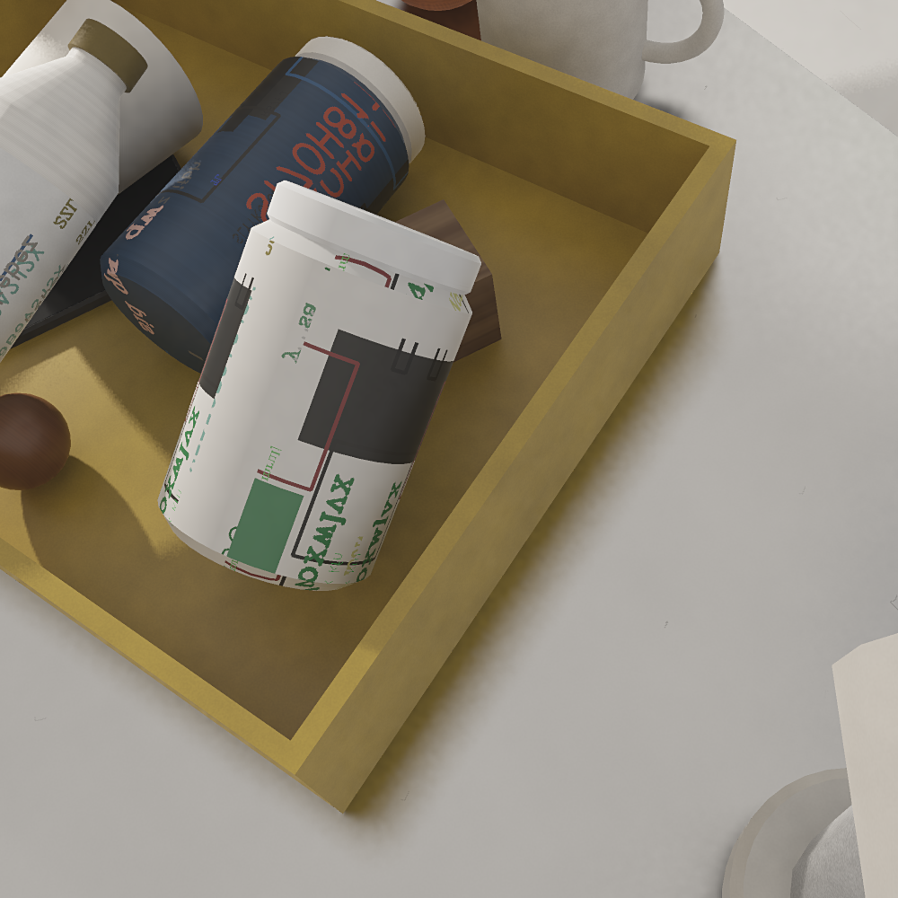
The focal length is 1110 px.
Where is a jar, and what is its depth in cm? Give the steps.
Pixel: (229, 185)
Edge pixels: (146, 335), (390, 70)
Size in the image = √((390 − 146)² + (335 − 70)²) = 360 px
True size ≈ 16.2 cm
Depth = focal length × true size ÷ size in the image = 1110 × 16.2 ÷ 360 = 50.0 cm
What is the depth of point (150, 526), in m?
0.484
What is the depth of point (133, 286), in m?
0.461
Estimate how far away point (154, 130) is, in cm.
52.4
